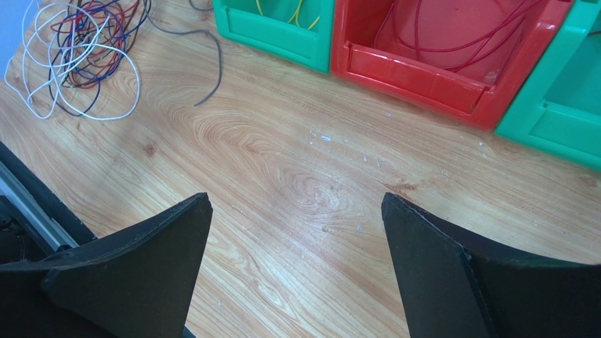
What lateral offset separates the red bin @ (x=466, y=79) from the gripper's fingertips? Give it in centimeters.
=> 10.5 right
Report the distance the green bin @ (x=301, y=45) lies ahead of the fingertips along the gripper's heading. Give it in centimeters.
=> 14.3
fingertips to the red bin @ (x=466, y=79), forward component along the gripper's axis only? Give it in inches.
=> 3.1
